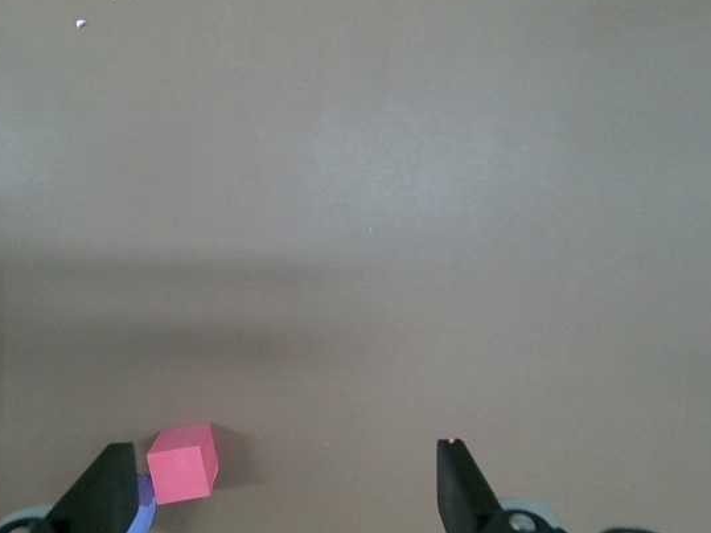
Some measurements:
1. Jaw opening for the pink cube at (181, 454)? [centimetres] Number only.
7.2
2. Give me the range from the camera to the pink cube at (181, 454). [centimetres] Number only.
54.7
